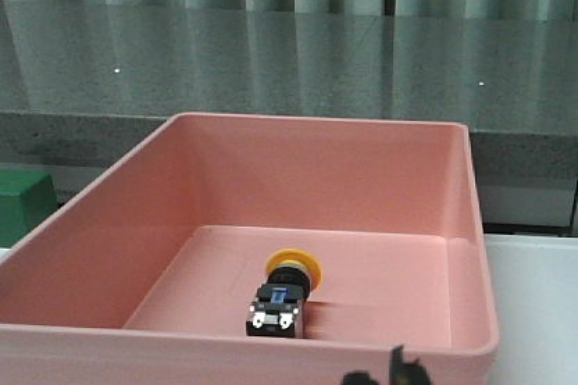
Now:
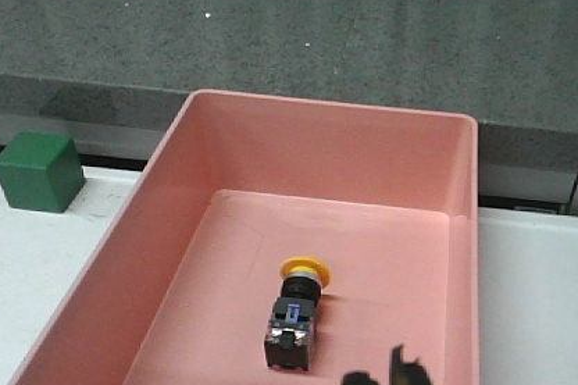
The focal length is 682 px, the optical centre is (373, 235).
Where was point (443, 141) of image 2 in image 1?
[435, 150]
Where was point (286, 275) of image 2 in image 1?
[272, 269]
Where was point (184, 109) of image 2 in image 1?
[163, 126]
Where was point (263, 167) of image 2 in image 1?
[248, 194]
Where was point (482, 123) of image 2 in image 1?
[473, 131]
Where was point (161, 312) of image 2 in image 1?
[132, 320]
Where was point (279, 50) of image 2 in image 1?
[266, 94]
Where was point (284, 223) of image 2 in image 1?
[270, 247]
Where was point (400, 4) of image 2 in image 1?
[384, 68]
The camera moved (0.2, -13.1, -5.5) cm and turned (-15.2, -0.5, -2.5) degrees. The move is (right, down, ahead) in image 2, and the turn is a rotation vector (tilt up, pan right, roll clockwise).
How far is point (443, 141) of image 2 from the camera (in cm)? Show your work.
In image 1: (435, 150)
Lens distortion: small
Without the rotation = (435, 150) rotated by (15.2, 0.5, 2.5) degrees = (454, -42)
Disparity in y = -42 − 141 = -183 px
Pixels from centre = -42 − 235 = -277 px
Depth = (focal length × move down − pixels from centre × move ahead) ÷ disparity = (682 × (-13.1) − (-277) × (-5.5)) ÷ (-183) = (-8934.2 − 1523.5) ÷ (-183) = -10457.7 ÷ (-183) = 57.1 cm
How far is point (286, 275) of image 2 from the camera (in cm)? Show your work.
In image 1: (272, 269)
Lens distortion: small
Without the rotation = (272, 269) rotated by (15.2, 0.5, 2.5) degrees = (278, 81)
Disparity in y = 81 − 275 = -194 px
Pixels from centre = 81 − 235 = -154 px
Depth = (focal length × move down − pixels from centre × move ahead) ÷ disparity = (682 × (-13.1) − (-154) × (-5.5)) ÷ (-194) = (-8934.2 − 847) ÷ (-194) = -9781.2 ÷ (-194) = 50.4 cm
